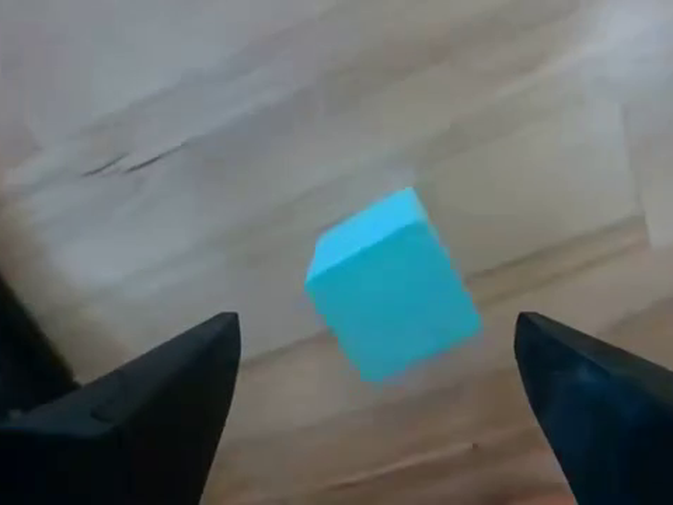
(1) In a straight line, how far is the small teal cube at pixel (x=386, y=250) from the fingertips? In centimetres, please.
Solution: The separation between the fingertips and the small teal cube at pixel (x=386, y=250) measures 2.3 cm.
